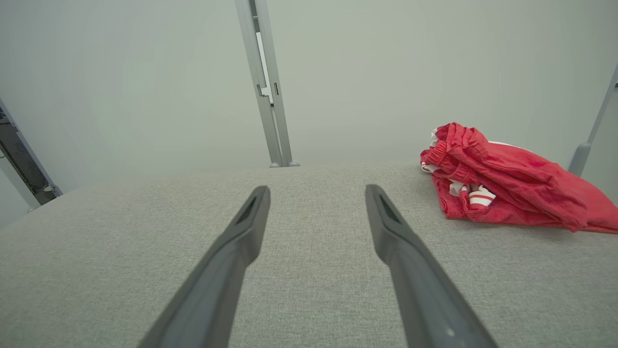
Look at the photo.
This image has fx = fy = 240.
> For the log: distance between the spot at pixel (522, 72) and the spot at pixel (454, 111) in cm?
~19.9 centimeters
> Which one is more in the foreground, the spot at pixel (154, 105) or the spot at pixel (522, 72)?
The spot at pixel (522, 72), it seems.
> Distance from the spot at pixel (471, 93) to the spot at pixel (154, 105) in cm?
99.0 centimeters or so.
> Would you say the spot at pixel (471, 93) or the spot at pixel (197, 241) is farther from the camera?
That's the spot at pixel (471, 93).
> Check: the spot at pixel (529, 60) nearer than 30 centimeters to camera?
no
> What's the 3D distance the spot at pixel (479, 80) to the spot at pixel (529, 60) in cm?
~13.4 centimeters
> Please report the distance between the lens and the spot at pixel (479, 80). In cm, please.
Looks like 65.8 centimeters.
